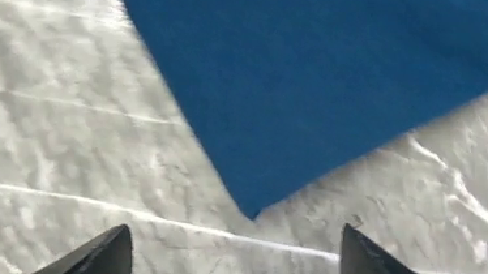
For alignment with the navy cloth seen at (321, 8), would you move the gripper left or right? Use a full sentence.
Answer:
In this image, the navy cloth seen at (321, 8) sits on the gripper's right.
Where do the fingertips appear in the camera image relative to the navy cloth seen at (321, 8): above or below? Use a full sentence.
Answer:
In the camera image, the fingertips are below the navy cloth seen at (321, 8).
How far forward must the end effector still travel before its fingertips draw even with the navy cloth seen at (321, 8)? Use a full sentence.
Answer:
In the pointing direction, the distance still to close between the jaws and the navy cloth seen at (321, 8) is 8.3 cm.
